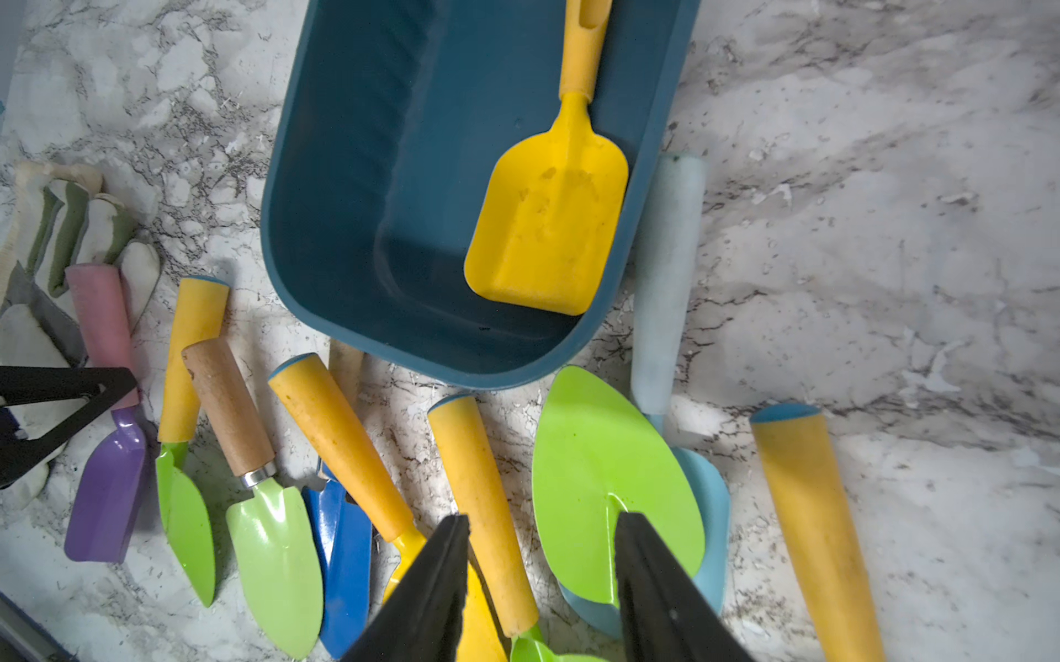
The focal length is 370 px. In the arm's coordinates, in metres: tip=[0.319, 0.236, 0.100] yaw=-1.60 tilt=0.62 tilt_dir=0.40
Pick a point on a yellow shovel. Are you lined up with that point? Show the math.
Yellow shovel: pixel (303, 384)
Going straight down, the gripper lands at: (582, 466)
Offset right in the picture ≈ -0.135 m
Offset up in the picture ≈ 0.032 m
Picture right, in the arm's axes = (cos(yaw), sin(yaw)) = (cos(-1.60), sin(-1.60)) = (-0.029, -1.000)
Picture up, in the arm's axes = (-sin(yaw), cos(yaw)) = (1.000, -0.029)
Move = offset right × picture right + offset up × picture up = -0.135 × (-0.029, -1.000) + 0.032 × (1.000, -0.029) = (0.036, 0.134) m
Target = tip + move = (0.319, 0.236) + (0.036, 0.134) = (0.355, 0.370) m
Length of the move = √(0.036² + 0.134²) = 0.139 m
Lined up (within 0.02 m)? 0.139 ≥ 0.02, so no
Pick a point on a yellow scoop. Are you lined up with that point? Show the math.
Yellow scoop: pixel (546, 226)
Going straight down, the gripper lands at: (582, 466)
Offset right in the picture ≈ -0.017 m
Offset up in the picture ≈ 0.106 m
Picture right, in the arm's axes = (cos(yaw), sin(yaw)) = (cos(-1.60), sin(-1.60)) = (-0.029, -1.000)
Picture up, in the arm's axes = (-sin(yaw), cos(yaw)) = (1.000, -0.029)
Move = offset right × picture right + offset up × picture up = -0.017 × (-0.029, -1.000) + 0.106 × (1.000, -0.029) = (0.106, 0.014) m
Target = tip + move = (0.319, 0.236) + (0.106, 0.014) = (0.425, 0.250) m
Length of the move = √(0.106² + 0.014²) = 0.107 m
Lined up (within 0.02 m)? 0.107 ≥ 0.02, so no
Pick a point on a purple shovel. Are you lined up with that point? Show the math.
Purple shovel: pixel (112, 476)
Going straight down, the gripper lands at: (582, 466)
Offset right in the picture ≈ -0.345 m
Offset up in the picture ≈ -0.035 m
Picture right, in the arm's axes = (cos(yaw), sin(yaw)) = (cos(-1.60), sin(-1.60)) = (-0.029, -1.000)
Picture up, in the arm's axes = (-sin(yaw), cos(yaw)) = (1.000, -0.029)
Move = offset right × picture right + offset up × picture up = -0.345 × (-0.029, -1.000) + (-0.035) × (1.000, -0.029) = (-0.025, 0.346) m
Target = tip + move = (0.319, 0.236) + (-0.025, 0.346) = (0.294, 0.582) m
Length of the move = √((-0.025)² + 0.346²) = 0.347 m
Lined up (within 0.02 m)? 0.347 ≥ 0.02, so no
